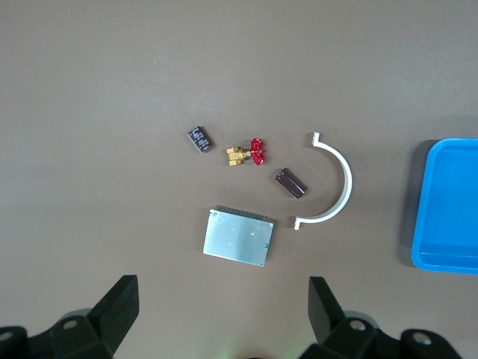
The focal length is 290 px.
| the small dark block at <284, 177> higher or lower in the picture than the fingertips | Higher. |
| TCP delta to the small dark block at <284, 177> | Right: 0.095 metres; up: 0.036 metres; forward: 0.409 metres. |
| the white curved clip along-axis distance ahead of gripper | 0.410 metres. |
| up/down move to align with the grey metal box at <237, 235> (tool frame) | Down: 0.081 metres. |
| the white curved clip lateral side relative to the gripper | Right. |
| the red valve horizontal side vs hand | Right. |
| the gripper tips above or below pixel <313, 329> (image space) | Above. |
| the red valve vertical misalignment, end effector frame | Up: 0.090 metres. |
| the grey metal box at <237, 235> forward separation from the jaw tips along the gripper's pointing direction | 0.418 metres. |
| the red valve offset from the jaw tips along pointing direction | 0.390 metres. |
